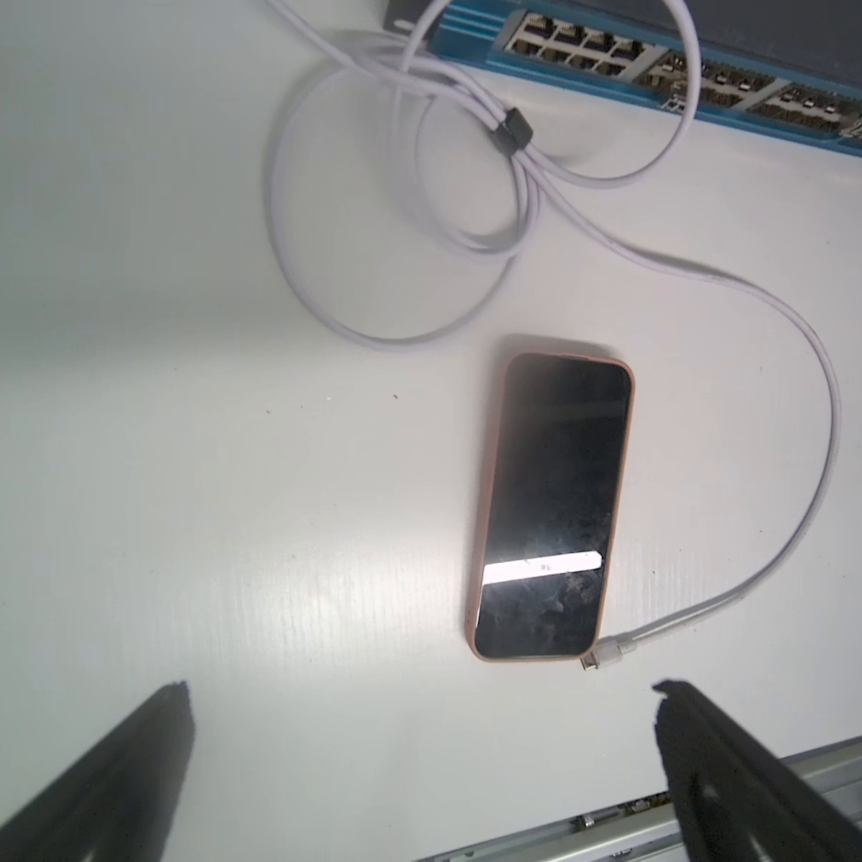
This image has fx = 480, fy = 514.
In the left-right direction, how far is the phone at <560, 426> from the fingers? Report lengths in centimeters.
6.9 right

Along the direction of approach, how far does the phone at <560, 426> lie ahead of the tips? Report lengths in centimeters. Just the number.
15.2

